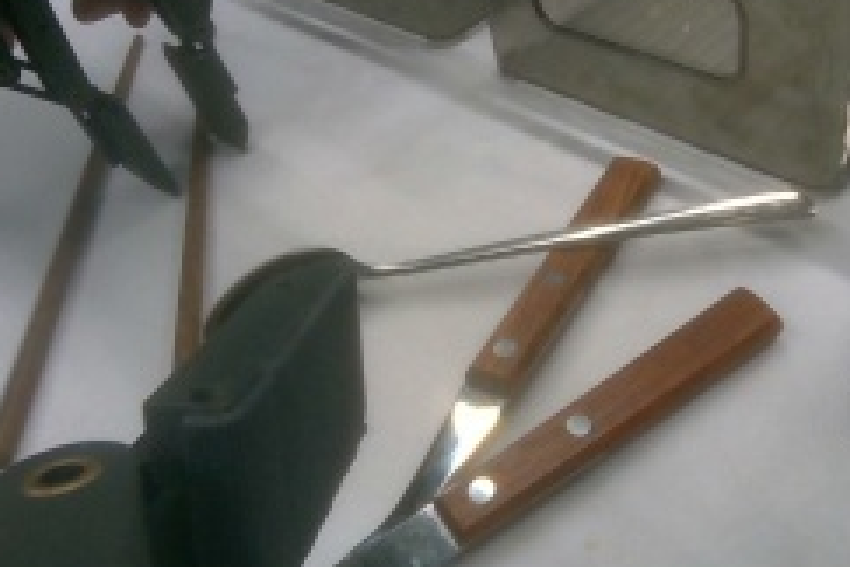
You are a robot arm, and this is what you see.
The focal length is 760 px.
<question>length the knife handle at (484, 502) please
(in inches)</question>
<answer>About 3.8 inches.</answer>
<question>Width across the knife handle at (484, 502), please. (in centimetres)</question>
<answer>About 1.4 centimetres.</answer>
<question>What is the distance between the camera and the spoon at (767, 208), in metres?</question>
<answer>About 0.228 metres.</answer>
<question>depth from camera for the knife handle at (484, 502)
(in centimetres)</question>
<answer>About 16.7 centimetres.</answer>
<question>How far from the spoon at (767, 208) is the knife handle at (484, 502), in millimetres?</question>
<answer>About 122 millimetres.</answer>
